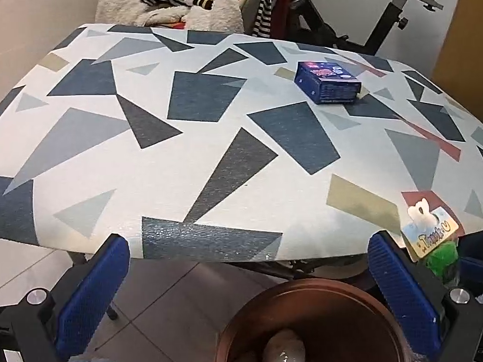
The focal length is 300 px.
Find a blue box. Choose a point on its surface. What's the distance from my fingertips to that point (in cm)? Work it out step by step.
Where the fingertips would meet: at (246, 226), depth ≈ 13.1 cm
Blue box: at (328, 82), depth ≈ 43.1 cm
Ahead = object depth − fingertip depth = 43.1 − 13.1 = 30.0 cm
Right of the fingertips ≈ 12.5 cm
Down from the fingertips ≈ -13.6 cm
Total distance = √(ahead² + right² + down²) = √(30.0² + 12.5² + (-13.6)²) = 35.2 cm
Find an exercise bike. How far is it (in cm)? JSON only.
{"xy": [388, 13], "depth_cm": 100.8}
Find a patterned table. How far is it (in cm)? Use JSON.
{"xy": [162, 138], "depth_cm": 32.3}
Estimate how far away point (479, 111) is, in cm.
69.2
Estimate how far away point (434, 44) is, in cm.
114.4
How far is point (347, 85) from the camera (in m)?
0.446
